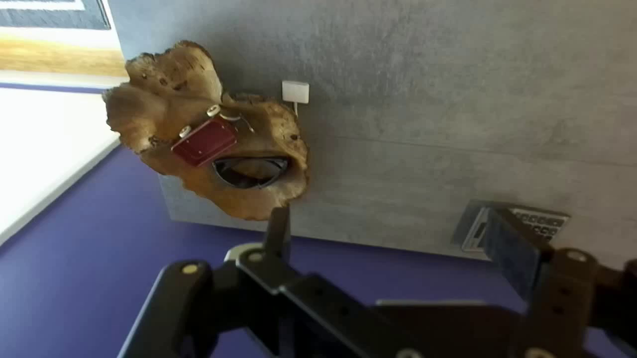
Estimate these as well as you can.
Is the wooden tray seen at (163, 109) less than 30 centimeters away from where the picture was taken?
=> no
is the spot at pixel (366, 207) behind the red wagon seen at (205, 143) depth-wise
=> yes
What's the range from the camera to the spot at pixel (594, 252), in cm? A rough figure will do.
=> around 61 centimeters
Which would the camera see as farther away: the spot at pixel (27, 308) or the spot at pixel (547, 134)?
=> the spot at pixel (27, 308)
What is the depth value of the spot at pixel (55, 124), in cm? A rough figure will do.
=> around 104 centimeters
